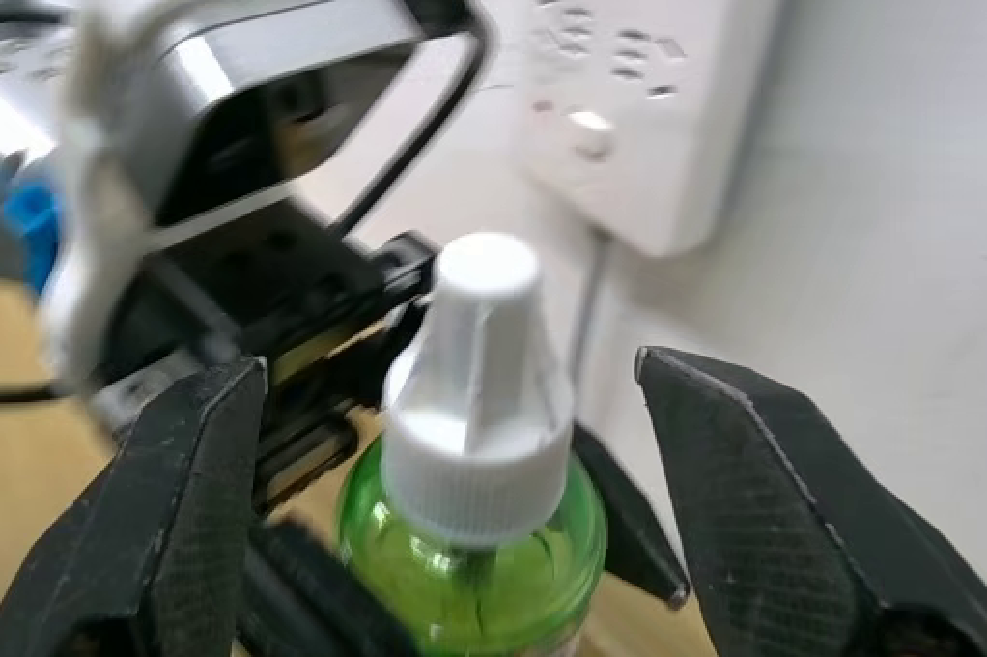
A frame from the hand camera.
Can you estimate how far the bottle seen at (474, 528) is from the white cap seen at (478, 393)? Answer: 26 millimeters
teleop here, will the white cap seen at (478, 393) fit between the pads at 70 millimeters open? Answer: yes
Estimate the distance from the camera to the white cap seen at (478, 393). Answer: 109 millimeters
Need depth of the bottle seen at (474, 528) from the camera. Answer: 120 millimeters
